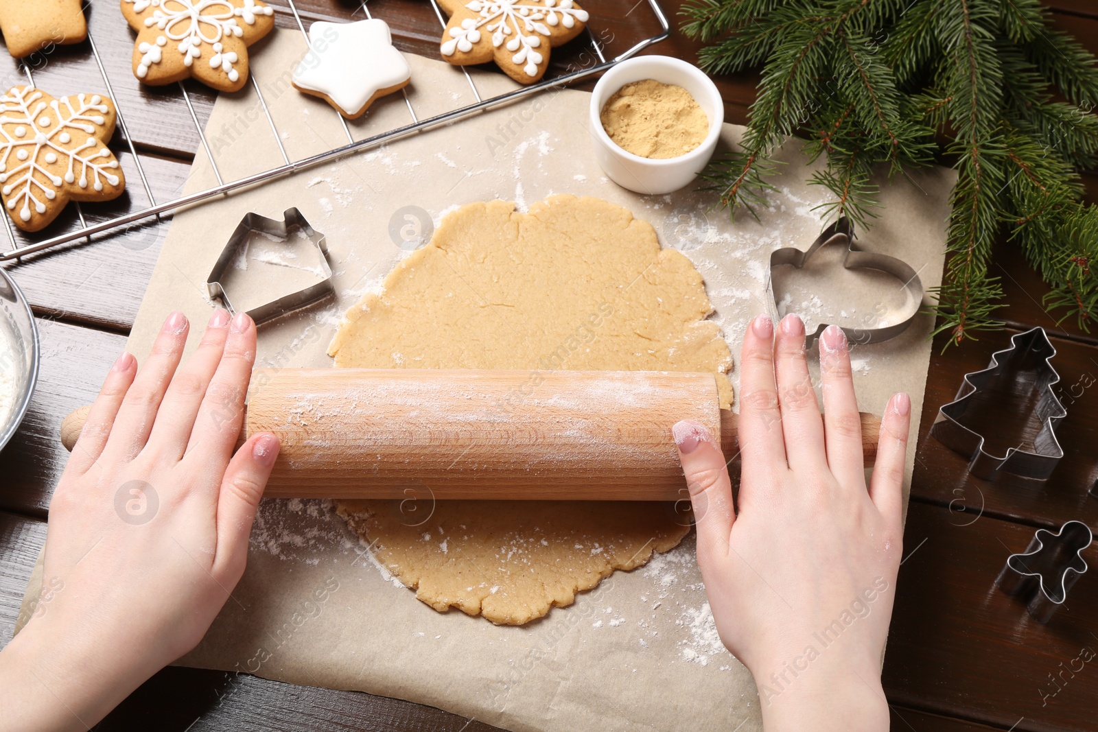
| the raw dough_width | 195 mm. |
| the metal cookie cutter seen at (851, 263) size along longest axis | 79 mm. |
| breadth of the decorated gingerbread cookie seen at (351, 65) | 58 mm. |
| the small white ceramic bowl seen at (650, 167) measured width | 65 mm. |
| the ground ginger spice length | 55 mm. |
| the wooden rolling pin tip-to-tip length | 351 mm. |
